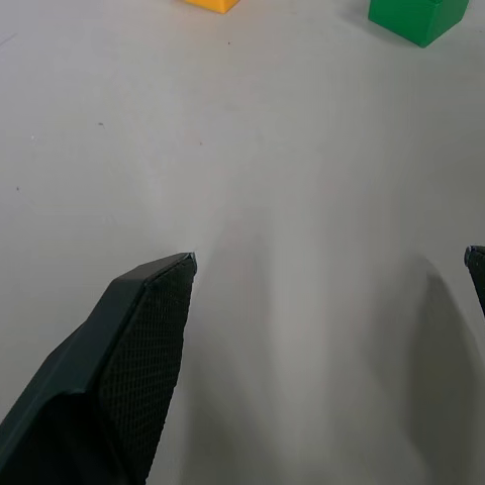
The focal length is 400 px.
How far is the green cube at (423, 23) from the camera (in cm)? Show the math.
Actual size ≈ 3.5 cm
Edges: (376, 23), (457, 23)
Size in pixels = 457 - 376 = 81 px
Depth = focal length · actual size / size in pixels = 400 · 3.5 / 81 = 17.3 cm
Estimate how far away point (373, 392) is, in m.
0.096
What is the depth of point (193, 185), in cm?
12.8
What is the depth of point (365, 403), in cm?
9.5
